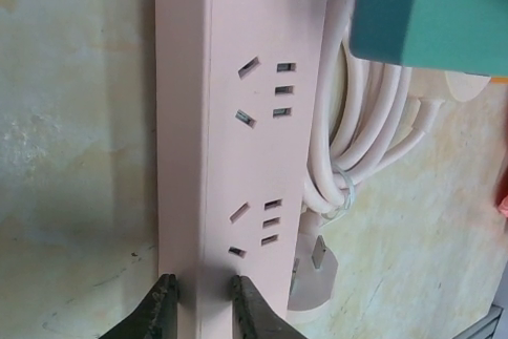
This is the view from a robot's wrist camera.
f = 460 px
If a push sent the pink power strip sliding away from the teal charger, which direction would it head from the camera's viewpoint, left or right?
left
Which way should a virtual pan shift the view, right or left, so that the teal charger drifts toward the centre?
right
